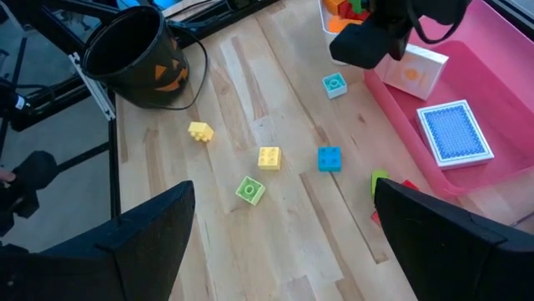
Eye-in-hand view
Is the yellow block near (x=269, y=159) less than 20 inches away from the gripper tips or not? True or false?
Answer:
True
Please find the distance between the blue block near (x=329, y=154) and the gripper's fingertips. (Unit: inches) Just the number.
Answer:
12.0
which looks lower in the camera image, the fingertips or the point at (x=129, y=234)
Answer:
The point at (x=129, y=234)
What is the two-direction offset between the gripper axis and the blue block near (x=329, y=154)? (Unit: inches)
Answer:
right: 3.2; down: 3.7
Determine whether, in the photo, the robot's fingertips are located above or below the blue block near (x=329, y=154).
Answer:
Below
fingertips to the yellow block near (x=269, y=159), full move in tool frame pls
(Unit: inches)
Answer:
left: 0.2; down: 4.4; forward: 11.7
